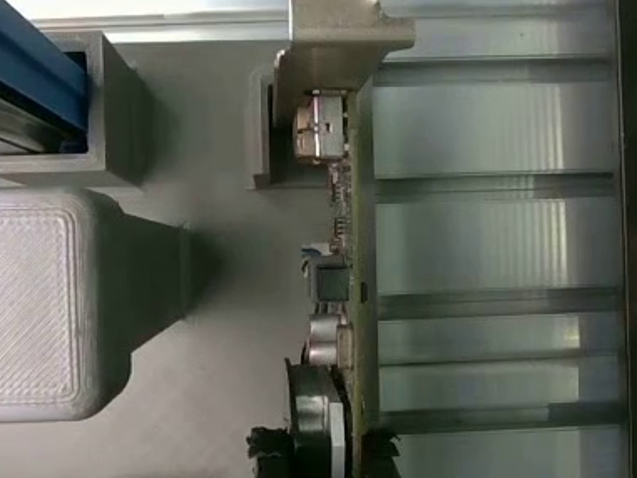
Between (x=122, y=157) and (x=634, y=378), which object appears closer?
(x=122, y=157)

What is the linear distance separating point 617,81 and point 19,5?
0.652 ft

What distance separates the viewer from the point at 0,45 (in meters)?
0.12

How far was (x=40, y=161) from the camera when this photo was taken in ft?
0.57

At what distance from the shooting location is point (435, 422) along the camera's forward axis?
22.5 cm

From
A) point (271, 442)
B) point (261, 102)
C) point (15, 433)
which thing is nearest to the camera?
point (271, 442)

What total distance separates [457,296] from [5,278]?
173 millimetres

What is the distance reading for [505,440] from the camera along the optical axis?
226 millimetres

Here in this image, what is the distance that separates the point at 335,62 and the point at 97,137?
78mm

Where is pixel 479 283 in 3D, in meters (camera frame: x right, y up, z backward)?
(0.055, -0.015, -0.226)

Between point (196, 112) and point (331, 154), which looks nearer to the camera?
point (331, 154)

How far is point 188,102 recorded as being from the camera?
0.22 metres

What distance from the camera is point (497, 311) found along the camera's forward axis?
0.23 metres

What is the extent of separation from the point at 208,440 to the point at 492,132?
0.463 feet

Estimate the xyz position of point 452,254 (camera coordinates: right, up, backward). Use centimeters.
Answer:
(4.5, -0.6, -22.6)

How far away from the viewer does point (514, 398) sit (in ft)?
0.74

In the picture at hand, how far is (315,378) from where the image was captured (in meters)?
0.15

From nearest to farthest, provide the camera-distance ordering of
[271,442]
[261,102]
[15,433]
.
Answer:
[271,442] → [261,102] → [15,433]

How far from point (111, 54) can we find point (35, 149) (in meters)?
0.04

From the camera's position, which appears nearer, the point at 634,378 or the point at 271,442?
the point at 271,442

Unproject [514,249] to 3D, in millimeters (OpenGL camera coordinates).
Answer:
(67, -4, -227)

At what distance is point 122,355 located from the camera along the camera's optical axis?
8.6 cm

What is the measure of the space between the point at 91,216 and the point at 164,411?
0.15m
